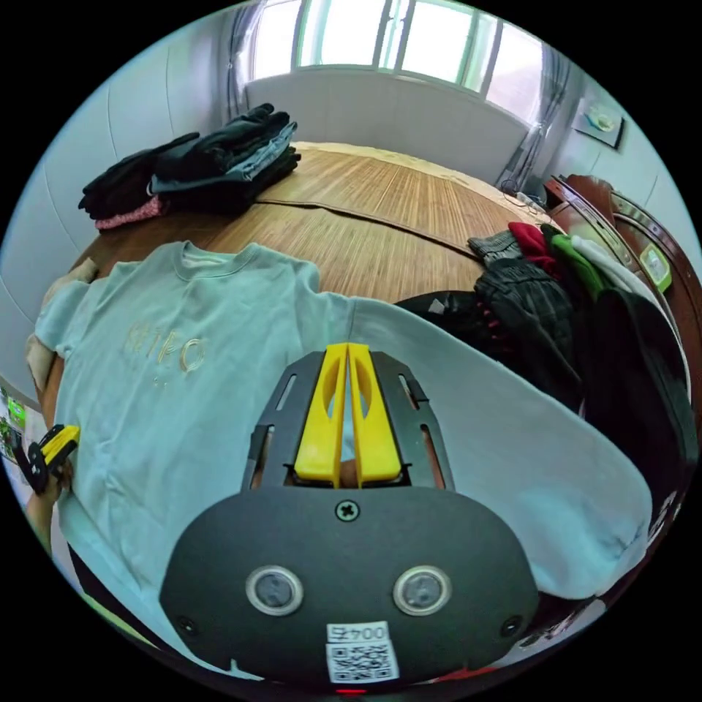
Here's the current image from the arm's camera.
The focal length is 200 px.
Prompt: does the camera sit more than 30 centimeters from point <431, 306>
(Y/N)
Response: N

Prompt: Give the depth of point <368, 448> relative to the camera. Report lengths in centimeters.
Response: 6.6 centimeters

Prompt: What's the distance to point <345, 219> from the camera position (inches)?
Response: 12.9 inches

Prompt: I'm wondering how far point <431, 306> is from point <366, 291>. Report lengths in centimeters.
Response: 8.5 centimeters

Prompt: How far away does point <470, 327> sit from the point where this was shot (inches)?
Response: 8.7 inches

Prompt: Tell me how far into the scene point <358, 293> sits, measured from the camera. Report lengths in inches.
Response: 10.0 inches

